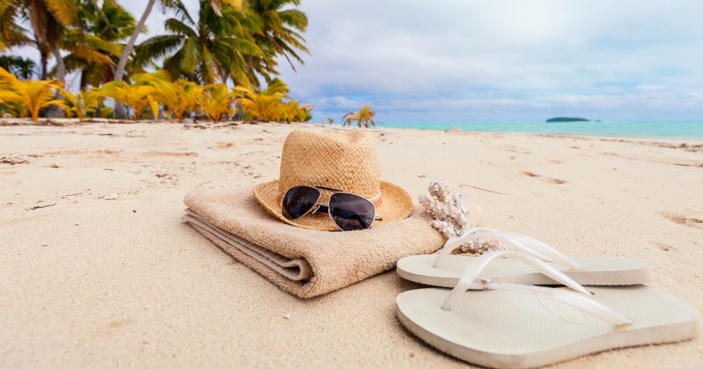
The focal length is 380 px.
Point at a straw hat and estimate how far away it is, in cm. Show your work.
Position in the image: (334, 173)
Endpoints: (256, 185), (408, 194)
Span in the image = sqrt((408 - 256)^2 + (194 - 185)^2) = 152 px
Real span: about 24.3 cm
Depth = focal length * real span / span in the image = 380 * 24.3 / 152 = 60.8 cm
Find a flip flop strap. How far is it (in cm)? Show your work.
Position in the image: (537, 291)
Endpoints: (463, 275), (632, 320)
Span in the image = sqrt((632 - 463)^2 + (320 - 275)^2) = 175 px
Real span: about 15.7 cm
Depth = focal length * real span / span in the image = 380 * 15.7 / 175 = 34.1 cm
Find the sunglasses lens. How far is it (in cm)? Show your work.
Position in the image: (351, 211)
Endpoints: (330, 203), (372, 220)
Span in the image = sqrt((372 - 330)^2 + (220 - 203)^2) = 45 px
Real span: about 6.8 cm
Depth = focal length * real span / span in the image = 380 * 6.8 / 45 = 57.4 cm
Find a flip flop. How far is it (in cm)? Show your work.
Position in the image: (518, 269)
Endpoints: (398, 260), (651, 271)
Span in the image = sqrt((651 - 398)^2 + (271 - 260)^2) = 253 px
Real span: about 29.2 cm
Depth = focal length * real span / span in the image = 380 * 29.2 / 253 = 43.9 cm
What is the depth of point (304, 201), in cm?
58.0
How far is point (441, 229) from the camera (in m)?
0.56
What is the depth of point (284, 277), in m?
0.46
